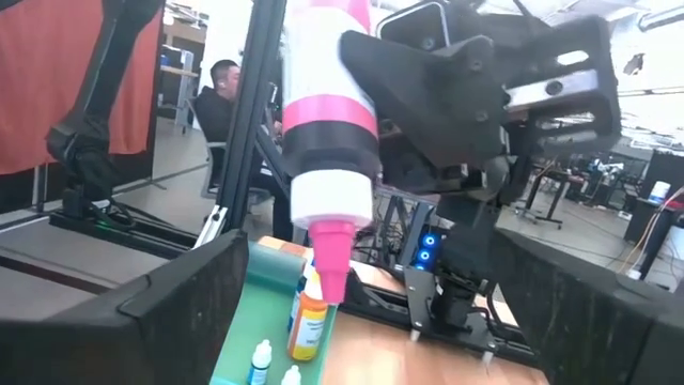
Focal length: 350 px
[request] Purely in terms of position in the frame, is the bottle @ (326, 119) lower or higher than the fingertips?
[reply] The bottle @ (326, 119) is higher in the frame.
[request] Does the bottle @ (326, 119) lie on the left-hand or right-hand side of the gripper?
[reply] From what I can see, left.
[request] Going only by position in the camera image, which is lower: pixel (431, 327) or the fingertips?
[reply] Pixel (431, 327) is lower in the camera image.
